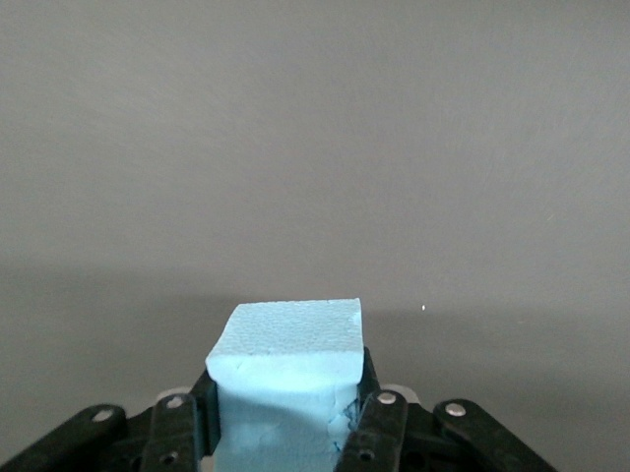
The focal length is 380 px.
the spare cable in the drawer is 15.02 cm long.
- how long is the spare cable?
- the spare cable is 15.02 cm long.
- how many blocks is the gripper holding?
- just one
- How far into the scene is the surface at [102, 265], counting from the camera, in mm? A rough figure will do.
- 297 mm
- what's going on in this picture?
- a black robot gripper is holding a light blue foam-like block in front of a plain grey surface.
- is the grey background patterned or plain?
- mostly plain
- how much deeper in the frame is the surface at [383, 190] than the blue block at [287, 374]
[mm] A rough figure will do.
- 160 mm
